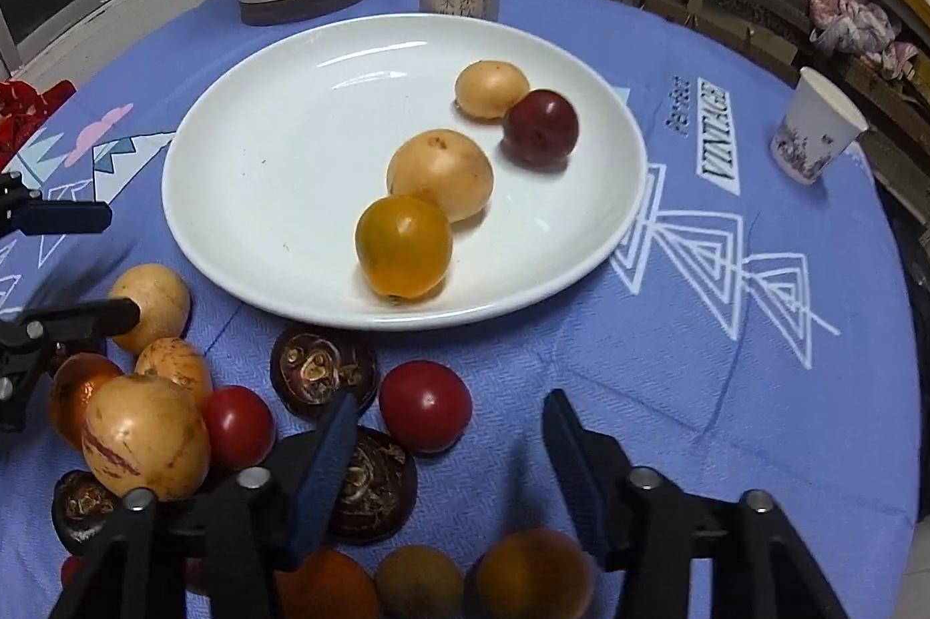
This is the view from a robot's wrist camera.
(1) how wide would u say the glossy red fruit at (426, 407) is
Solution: 3.2 cm.
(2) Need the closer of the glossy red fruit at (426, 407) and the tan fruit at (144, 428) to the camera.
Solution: The tan fruit.
